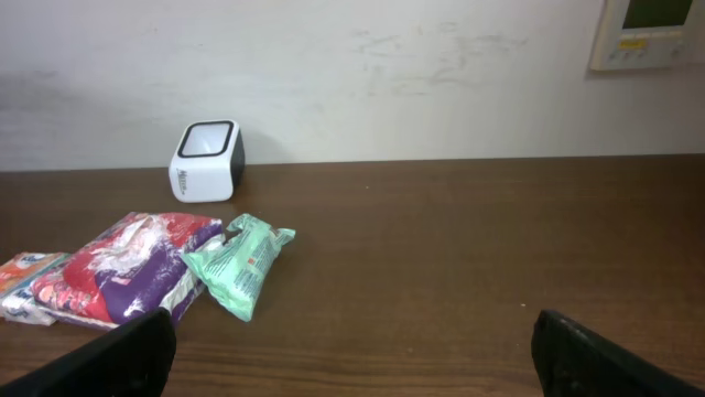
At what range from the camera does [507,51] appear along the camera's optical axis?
537mm

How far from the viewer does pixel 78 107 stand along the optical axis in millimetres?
623

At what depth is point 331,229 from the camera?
1.486 feet

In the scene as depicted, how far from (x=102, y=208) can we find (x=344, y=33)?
450mm

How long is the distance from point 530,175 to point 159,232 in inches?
20.28

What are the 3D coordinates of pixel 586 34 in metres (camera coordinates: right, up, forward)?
(0.347, 0.238, 0.518)

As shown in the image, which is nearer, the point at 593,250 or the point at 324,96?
the point at 593,250

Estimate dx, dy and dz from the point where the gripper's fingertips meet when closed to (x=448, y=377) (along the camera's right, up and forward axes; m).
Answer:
(0.075, -0.101, 0.173)

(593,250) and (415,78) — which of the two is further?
(415,78)

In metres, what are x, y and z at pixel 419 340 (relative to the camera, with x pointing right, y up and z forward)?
(0.059, -0.120, 0.299)

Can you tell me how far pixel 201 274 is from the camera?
320 millimetres

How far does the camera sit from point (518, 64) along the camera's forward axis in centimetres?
54.5

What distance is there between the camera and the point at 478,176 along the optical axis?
0.56 metres

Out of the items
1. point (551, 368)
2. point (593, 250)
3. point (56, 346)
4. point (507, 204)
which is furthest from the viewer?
point (507, 204)

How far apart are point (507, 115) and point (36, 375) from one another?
0.63m

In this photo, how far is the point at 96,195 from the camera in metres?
0.58

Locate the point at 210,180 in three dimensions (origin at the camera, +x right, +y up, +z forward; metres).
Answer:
(-0.200, 0.024, 0.515)

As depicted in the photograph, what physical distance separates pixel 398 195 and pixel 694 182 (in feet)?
1.40

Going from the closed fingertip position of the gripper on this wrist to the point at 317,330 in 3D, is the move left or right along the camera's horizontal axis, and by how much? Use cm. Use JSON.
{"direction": "left", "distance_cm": 2.8}

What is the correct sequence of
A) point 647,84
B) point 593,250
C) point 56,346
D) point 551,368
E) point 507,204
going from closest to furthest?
point 551,368 → point 56,346 → point 593,250 → point 507,204 → point 647,84

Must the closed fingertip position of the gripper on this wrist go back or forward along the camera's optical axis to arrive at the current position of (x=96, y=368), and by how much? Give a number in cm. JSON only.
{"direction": "back", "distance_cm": 2.7}

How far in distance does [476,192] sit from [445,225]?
104 millimetres

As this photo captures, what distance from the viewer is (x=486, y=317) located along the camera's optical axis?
12.45 inches

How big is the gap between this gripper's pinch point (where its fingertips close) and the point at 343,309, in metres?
0.25

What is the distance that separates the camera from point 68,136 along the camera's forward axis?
2.137 ft

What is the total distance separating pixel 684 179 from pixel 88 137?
3.227ft

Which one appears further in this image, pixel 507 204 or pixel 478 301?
pixel 507 204
